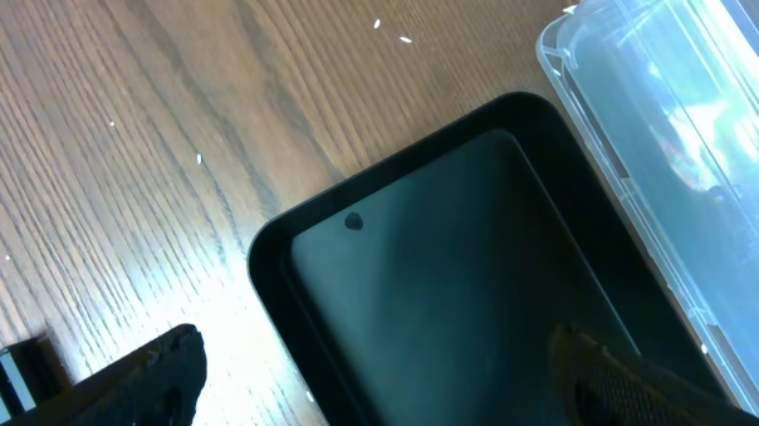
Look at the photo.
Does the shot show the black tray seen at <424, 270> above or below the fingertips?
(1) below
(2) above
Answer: 2
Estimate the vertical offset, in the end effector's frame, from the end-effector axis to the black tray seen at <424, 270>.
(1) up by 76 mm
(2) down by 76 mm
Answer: 2
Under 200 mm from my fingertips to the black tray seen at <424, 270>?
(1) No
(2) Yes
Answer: 2
